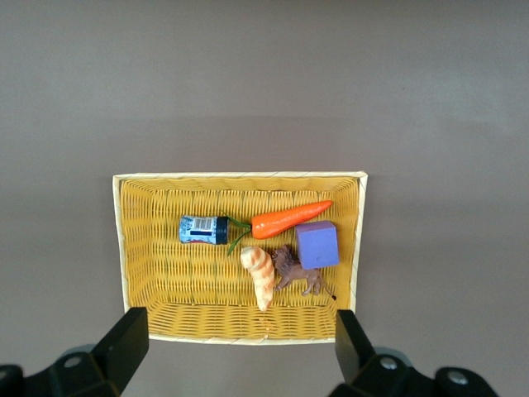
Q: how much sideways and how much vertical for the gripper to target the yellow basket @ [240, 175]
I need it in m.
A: 0.024 metres left; 0.060 metres up
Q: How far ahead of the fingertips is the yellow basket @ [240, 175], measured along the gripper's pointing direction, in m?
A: 0.298 metres
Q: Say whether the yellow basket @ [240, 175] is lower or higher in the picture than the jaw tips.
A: higher
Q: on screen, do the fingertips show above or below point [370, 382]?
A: above
